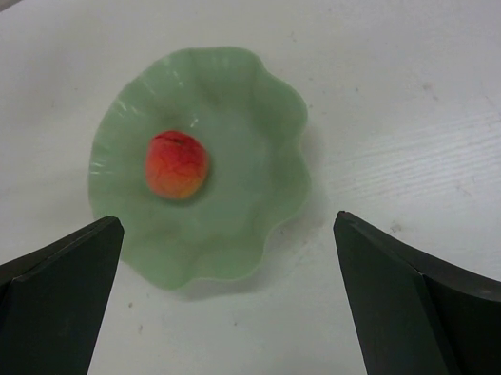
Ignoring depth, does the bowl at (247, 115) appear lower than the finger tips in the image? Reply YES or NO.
NO.
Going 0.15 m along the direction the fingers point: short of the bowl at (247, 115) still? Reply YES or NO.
YES.
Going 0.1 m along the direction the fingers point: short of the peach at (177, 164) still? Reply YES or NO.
YES.
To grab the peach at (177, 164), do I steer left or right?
Left.
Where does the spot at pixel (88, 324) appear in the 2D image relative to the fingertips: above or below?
Below.
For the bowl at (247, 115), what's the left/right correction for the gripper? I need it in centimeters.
1.5 cm to the right.
